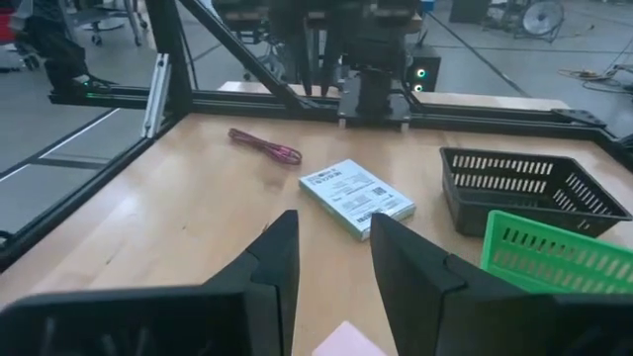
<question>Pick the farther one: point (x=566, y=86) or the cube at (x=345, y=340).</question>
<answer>point (x=566, y=86)</answer>
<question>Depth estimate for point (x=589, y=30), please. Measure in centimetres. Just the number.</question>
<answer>413.3</answer>
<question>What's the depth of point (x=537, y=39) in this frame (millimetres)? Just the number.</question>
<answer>4249</answer>
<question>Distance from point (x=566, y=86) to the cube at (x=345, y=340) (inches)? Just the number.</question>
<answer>152.6</answer>
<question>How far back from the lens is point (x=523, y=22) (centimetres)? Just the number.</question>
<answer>445.3</answer>
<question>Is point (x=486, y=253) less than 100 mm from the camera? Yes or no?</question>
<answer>no</answer>
